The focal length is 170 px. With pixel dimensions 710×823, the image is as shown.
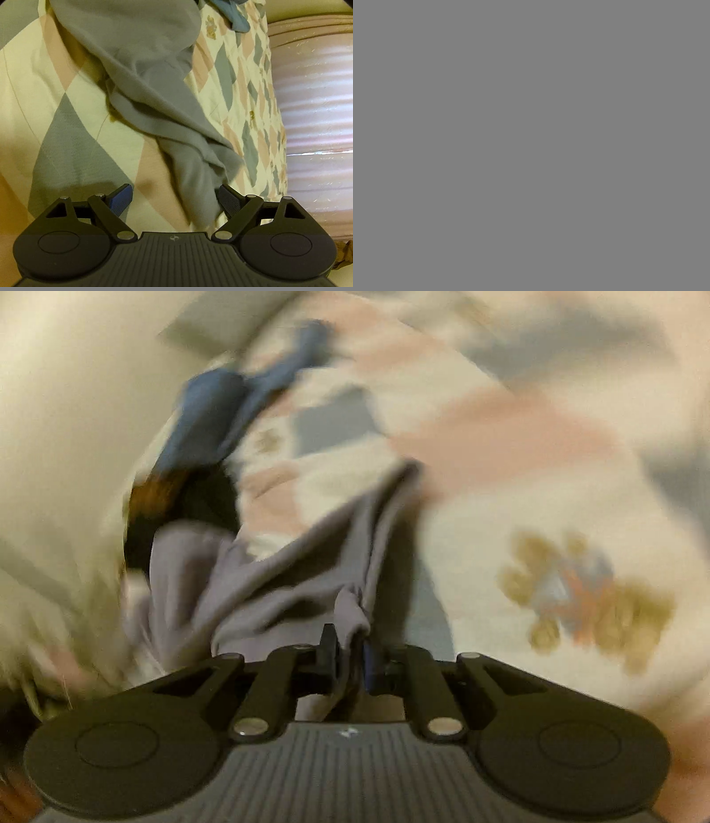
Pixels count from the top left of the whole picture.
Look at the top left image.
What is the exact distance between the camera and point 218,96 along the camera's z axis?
339 mm

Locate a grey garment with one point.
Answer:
[141,73]

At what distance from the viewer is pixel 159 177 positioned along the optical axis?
0.662 feet

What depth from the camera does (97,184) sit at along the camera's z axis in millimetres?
144

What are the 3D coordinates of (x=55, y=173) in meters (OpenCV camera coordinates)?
(-0.105, 0.020, 0.115)

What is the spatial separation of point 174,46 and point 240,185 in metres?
0.331

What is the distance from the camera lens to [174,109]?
188mm

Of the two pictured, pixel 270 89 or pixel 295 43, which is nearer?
pixel 270 89

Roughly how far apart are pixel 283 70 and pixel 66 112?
1.879 metres

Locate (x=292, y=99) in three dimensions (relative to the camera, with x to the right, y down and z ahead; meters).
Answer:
(1.190, -0.511, 1.333)

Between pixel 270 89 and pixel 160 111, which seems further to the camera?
pixel 270 89

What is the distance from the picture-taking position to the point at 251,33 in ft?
1.804

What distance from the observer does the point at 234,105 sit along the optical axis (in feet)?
1.311

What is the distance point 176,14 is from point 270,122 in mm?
735

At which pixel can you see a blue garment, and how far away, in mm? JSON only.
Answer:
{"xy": [234, 15], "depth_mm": 348}

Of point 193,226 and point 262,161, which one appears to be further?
point 262,161

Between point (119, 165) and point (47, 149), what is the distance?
3.01 inches

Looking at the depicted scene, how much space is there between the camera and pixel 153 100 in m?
0.172

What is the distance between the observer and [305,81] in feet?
3.859
